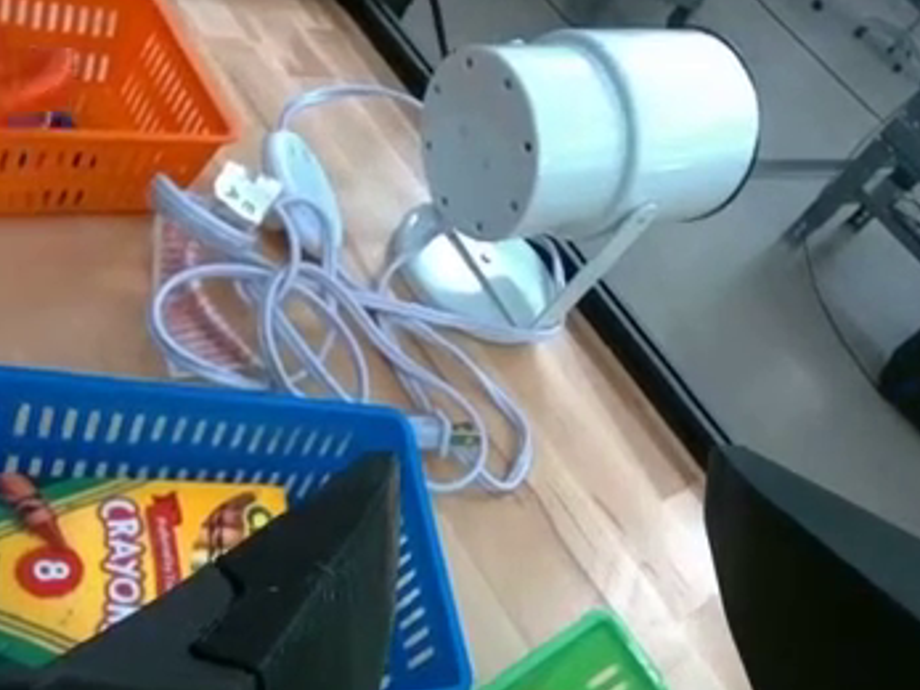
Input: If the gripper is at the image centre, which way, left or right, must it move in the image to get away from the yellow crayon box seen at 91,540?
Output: Right.
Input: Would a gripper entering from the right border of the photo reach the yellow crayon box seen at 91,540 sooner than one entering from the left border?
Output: No.
